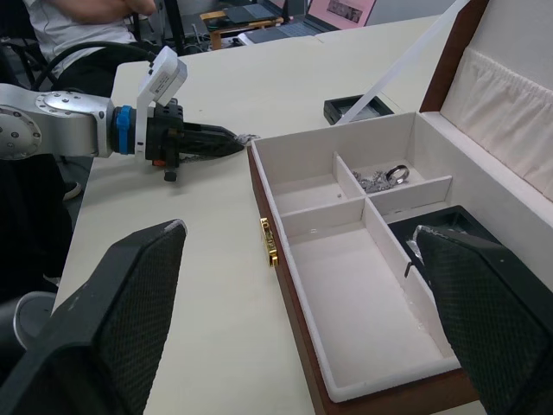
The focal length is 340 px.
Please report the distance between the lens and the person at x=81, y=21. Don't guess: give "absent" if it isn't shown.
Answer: 118.3 cm
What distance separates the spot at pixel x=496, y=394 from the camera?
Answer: 6.9 cm
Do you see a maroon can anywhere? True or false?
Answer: False
